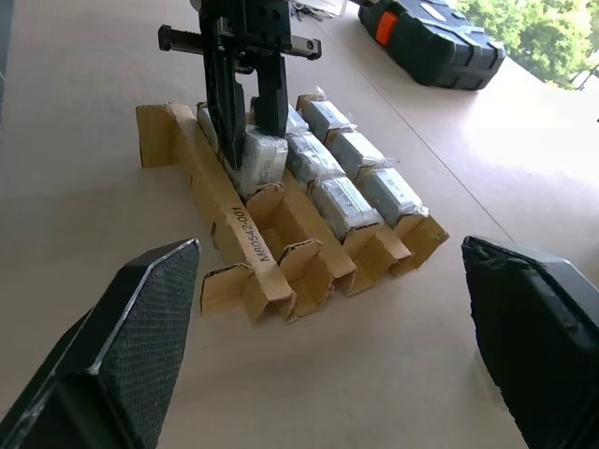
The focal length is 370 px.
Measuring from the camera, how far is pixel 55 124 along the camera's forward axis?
0.286 meters

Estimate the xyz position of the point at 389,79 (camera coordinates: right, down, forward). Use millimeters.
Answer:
(131, -202, 516)

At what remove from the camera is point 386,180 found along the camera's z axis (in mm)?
268

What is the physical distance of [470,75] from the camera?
1.678ft

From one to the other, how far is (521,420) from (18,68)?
0.420 metres

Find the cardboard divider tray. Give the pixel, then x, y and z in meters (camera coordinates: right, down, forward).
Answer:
[245, 245], at (-0.029, 0.013, 0.213)

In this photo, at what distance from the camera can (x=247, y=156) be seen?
0.236 m

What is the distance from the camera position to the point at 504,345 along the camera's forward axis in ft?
0.254

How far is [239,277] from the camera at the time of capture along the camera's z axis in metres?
0.204

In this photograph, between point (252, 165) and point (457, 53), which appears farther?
point (457, 53)

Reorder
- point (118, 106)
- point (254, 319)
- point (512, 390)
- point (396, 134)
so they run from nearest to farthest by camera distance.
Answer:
1. point (512, 390)
2. point (254, 319)
3. point (118, 106)
4. point (396, 134)

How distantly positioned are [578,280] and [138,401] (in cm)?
8.2

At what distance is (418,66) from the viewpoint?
1.670ft

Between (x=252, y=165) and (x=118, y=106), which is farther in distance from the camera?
(x=118, y=106)

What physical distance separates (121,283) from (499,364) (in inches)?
3.17

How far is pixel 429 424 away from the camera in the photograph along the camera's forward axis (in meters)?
0.200

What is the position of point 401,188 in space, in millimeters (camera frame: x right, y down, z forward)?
(76, -25, 265)
